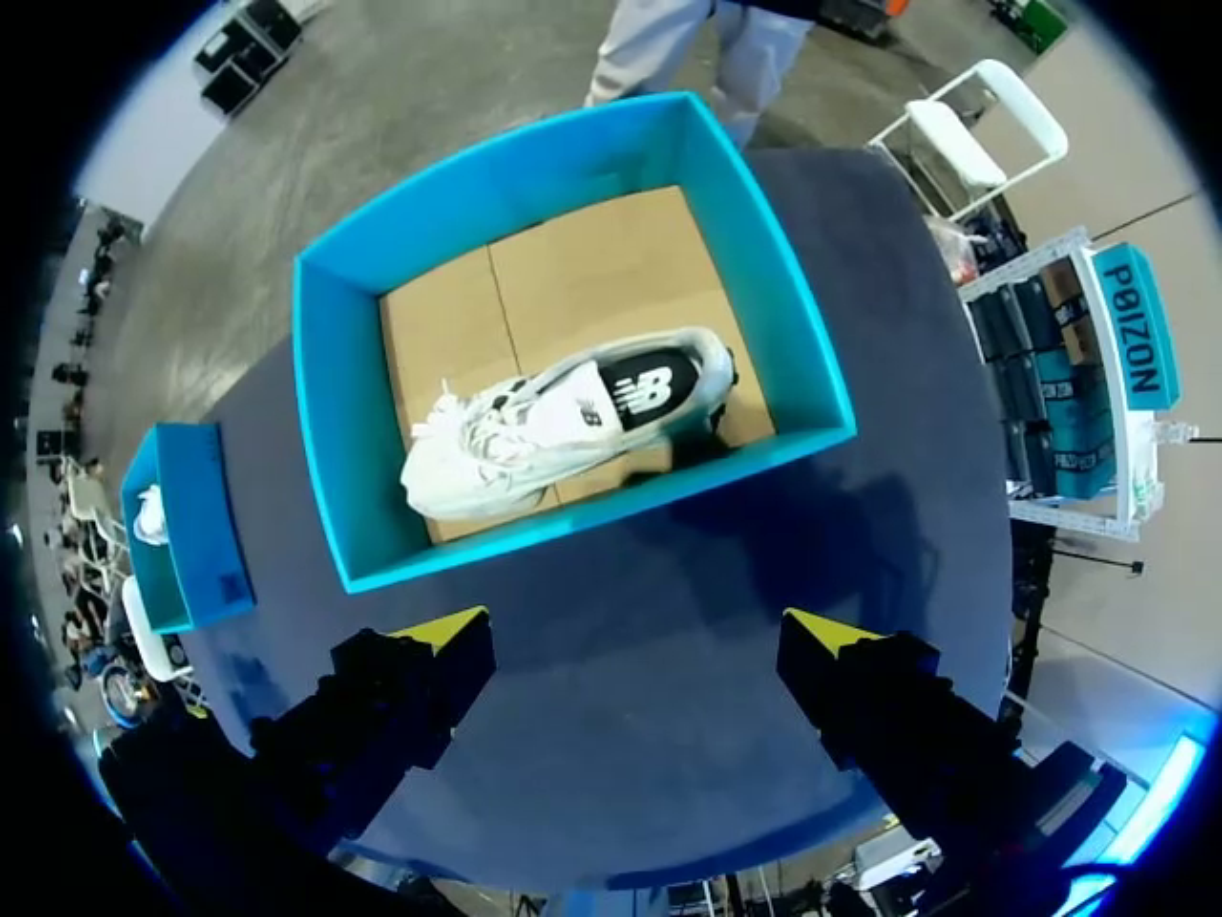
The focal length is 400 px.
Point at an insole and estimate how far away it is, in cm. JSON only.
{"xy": [652, 383], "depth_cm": 31.3}
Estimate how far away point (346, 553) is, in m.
0.24
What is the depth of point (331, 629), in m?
0.38
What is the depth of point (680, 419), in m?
0.27
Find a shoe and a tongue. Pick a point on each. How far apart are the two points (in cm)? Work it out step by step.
Shoe: at (485, 453), depth ≈ 27.4 cm
Tongue: at (575, 411), depth ≈ 26.3 cm
Difference in the image plane ≈ 7.3 cm
Depth difference = 27.4 - 26.3 = 1.1 cm
Straight-line distance = √(difference in the image plane² + depth difference²) = √(7.3² + 1.1²) = 7.4 cm
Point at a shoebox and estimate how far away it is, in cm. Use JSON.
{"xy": [493, 205], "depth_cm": 29.8}
